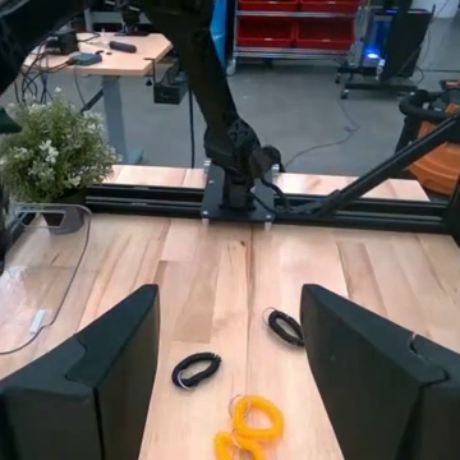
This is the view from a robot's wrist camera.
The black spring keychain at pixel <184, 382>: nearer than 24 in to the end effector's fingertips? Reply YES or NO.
YES
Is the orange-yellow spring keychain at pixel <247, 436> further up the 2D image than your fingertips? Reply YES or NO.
NO.
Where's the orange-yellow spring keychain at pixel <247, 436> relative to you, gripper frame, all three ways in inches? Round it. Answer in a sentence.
Move 2 in to the right, 11 in down and 9 in forward.
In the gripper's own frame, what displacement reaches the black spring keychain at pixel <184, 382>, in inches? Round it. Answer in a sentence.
Go 1 in to the left, 10 in down and 11 in forward.
